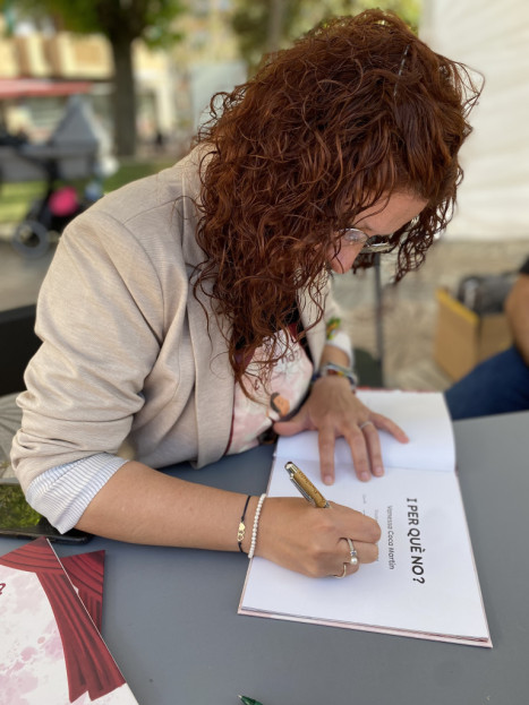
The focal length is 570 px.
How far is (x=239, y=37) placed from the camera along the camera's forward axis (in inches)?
441

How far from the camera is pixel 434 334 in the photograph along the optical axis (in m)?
3.37

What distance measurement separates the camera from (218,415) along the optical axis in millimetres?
910

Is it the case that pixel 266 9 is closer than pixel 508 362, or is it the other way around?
pixel 508 362

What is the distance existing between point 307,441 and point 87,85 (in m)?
13.2

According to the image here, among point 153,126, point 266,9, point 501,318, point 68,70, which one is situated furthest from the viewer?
point 153,126

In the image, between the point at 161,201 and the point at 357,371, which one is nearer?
the point at 161,201

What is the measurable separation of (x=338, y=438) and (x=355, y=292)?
2.80 metres

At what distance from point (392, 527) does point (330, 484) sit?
133 millimetres

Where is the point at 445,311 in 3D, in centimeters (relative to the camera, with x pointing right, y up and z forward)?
(96, 22, 300)

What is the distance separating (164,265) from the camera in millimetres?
768

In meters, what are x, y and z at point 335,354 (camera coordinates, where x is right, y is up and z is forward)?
(0.16, -0.01, 1.26)

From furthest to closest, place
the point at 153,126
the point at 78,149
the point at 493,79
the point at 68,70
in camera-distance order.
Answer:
1. the point at 153,126
2. the point at 68,70
3. the point at 78,149
4. the point at 493,79

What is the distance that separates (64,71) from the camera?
1894 centimetres

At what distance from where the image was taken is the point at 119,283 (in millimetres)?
749

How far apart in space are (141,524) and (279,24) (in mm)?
4913

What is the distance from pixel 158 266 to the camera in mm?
765

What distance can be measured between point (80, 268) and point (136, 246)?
78 mm

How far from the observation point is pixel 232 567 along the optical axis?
76 cm

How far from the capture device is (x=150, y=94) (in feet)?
81.7

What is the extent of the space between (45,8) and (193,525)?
1183 cm

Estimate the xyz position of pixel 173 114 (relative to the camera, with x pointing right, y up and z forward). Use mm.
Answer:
(-4189, 10996, 26297)

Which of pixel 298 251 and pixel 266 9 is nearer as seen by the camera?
pixel 298 251
